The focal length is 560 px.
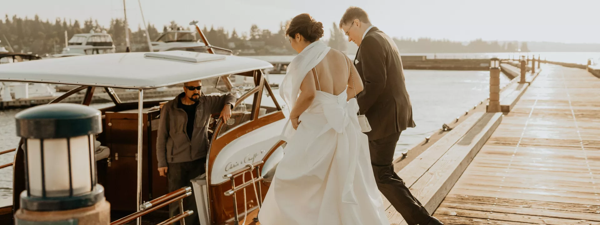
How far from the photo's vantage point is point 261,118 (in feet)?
21.5

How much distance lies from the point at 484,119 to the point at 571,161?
12.0 feet

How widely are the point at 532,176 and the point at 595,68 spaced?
97.9 feet

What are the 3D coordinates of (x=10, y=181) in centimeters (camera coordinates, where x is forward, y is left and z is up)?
(1905, 992, -235)

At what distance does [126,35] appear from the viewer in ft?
81.5

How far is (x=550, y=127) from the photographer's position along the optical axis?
11.4 m

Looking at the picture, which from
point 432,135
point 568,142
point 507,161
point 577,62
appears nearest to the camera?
point 507,161

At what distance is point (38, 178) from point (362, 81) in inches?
116

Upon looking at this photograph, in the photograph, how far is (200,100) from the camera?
5.54 metres

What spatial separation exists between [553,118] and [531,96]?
6.98 m

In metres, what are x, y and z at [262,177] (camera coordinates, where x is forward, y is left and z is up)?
(6.12, 0.41, -0.72)

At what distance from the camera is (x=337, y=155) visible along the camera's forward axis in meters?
3.54

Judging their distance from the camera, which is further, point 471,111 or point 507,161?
point 471,111

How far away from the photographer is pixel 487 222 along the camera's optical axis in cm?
503

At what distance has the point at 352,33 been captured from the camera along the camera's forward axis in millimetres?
4285

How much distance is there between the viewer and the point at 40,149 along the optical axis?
1.61 meters

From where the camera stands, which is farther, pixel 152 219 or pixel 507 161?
pixel 507 161

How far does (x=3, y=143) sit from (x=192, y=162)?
2900 centimetres

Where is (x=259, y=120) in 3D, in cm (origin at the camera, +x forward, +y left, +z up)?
(647, 47, -10)

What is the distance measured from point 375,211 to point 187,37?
57.1m

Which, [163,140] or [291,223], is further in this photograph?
[163,140]

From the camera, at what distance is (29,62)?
16.6 ft

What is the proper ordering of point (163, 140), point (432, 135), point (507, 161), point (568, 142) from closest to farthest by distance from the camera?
point (163, 140), point (507, 161), point (568, 142), point (432, 135)
